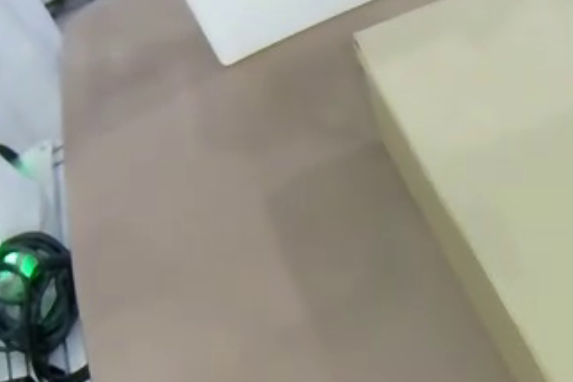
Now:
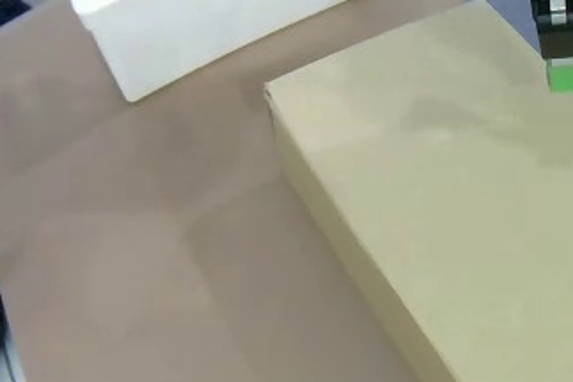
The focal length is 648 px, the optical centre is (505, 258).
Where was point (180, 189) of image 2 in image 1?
[268, 154]
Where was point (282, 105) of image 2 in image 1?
[371, 56]
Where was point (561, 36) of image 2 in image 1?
moved
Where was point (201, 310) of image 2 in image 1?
[278, 282]
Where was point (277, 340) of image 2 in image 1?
[357, 319]
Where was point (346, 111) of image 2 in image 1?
[442, 63]
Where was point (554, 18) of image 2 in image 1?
moved
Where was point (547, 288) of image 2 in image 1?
out of view
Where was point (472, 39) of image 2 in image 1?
out of view
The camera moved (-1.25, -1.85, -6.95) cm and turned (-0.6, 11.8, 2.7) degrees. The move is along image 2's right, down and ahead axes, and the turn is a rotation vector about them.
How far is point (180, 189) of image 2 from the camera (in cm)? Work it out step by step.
Same point in image 1: (268, 154)
Lens distortion: too large to triangulate
Estimated depth ≈ 54.8 cm
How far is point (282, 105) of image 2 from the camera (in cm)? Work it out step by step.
Same point in image 1: (371, 56)
Lens distortion: too large to triangulate
Estimated depth ≈ 45.6 cm
